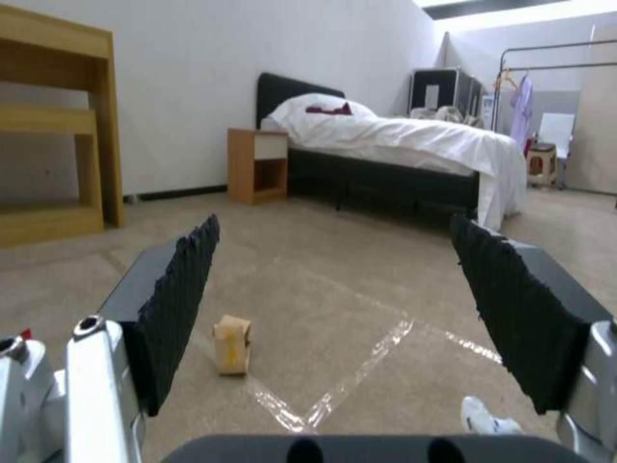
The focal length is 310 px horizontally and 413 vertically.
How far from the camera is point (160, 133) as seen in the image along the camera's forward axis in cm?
235.8

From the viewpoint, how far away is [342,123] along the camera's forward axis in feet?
8.038

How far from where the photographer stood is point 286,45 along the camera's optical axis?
3190mm

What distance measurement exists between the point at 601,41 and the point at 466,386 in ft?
19.458

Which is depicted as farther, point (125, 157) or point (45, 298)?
point (125, 157)

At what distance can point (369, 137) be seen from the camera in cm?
227.4

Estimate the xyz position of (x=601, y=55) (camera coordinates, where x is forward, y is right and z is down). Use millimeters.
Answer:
(4660, 4352, -1988)

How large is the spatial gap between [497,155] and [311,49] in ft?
7.451

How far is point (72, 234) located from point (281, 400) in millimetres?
1457

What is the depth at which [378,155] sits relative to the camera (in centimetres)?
224.1

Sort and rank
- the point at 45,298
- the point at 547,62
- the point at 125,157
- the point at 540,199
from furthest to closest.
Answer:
the point at 547,62 → the point at 540,199 → the point at 125,157 → the point at 45,298

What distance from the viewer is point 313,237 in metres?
1.880

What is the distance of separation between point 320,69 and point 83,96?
7.891ft

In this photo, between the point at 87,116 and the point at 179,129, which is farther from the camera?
the point at 179,129

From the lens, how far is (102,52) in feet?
5.358

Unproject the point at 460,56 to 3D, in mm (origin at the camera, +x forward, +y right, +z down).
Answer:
(5850, 2845, -2498)

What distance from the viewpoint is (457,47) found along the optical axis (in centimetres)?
586.3

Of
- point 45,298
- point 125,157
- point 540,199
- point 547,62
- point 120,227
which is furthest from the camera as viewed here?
point 547,62

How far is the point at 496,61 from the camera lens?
5468 mm

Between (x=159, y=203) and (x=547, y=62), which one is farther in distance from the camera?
(x=547, y=62)

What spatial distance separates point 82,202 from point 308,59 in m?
2.475

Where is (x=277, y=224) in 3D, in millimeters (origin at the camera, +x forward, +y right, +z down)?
(2068, -206, -41)

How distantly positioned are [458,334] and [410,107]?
5041 mm
